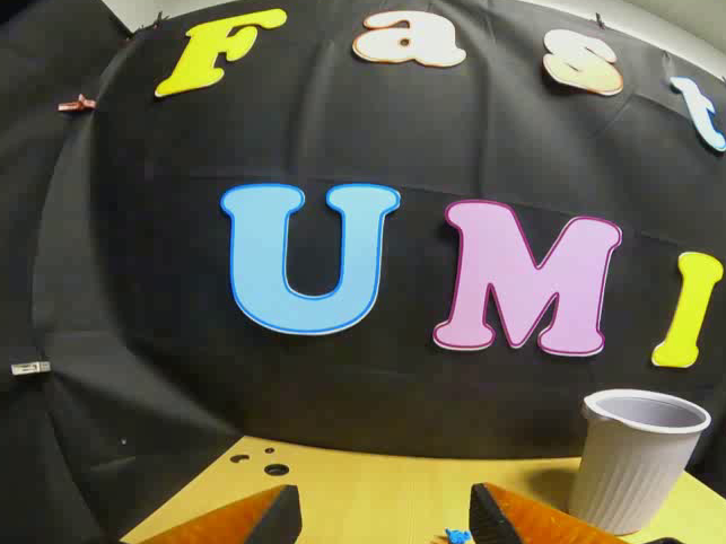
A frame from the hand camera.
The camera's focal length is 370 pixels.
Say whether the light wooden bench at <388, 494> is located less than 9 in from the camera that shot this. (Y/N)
N
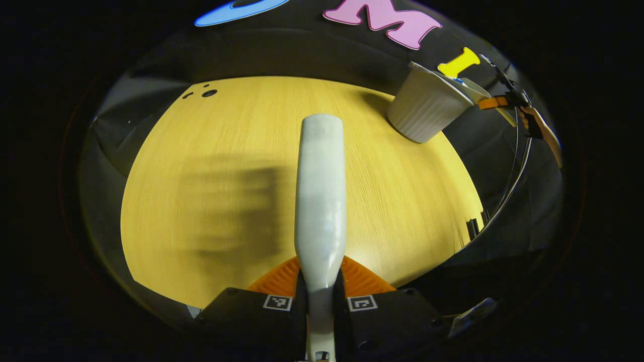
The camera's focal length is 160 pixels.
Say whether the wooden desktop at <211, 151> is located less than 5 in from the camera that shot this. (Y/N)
N
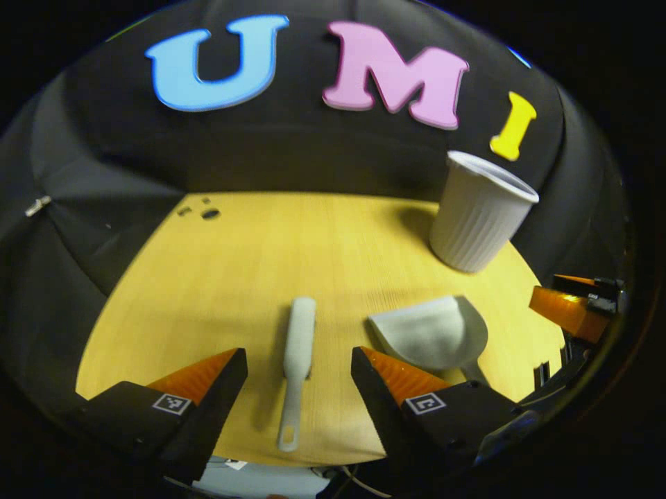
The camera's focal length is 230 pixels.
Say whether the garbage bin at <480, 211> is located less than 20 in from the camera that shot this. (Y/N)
Y
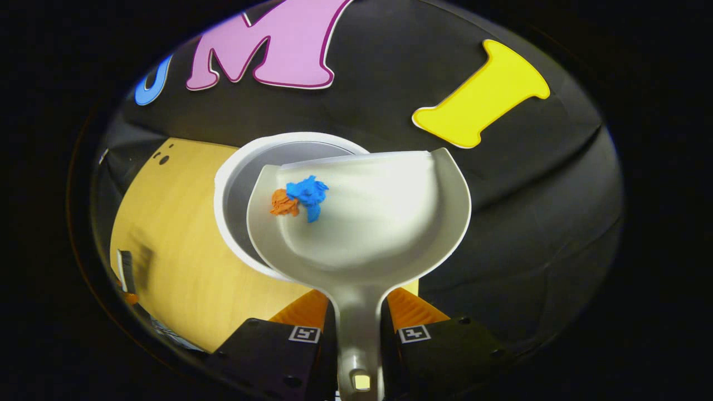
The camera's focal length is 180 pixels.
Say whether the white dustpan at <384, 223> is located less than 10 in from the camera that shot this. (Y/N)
Y
